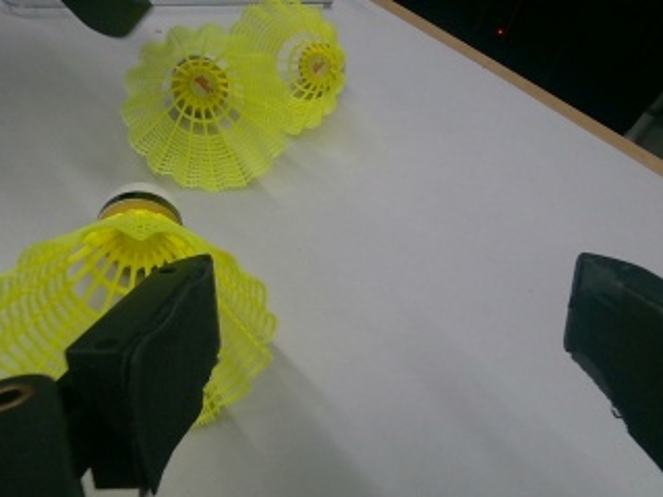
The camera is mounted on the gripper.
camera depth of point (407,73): 14 in
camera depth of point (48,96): 9 in
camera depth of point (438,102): 13 in
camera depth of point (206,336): 3 in
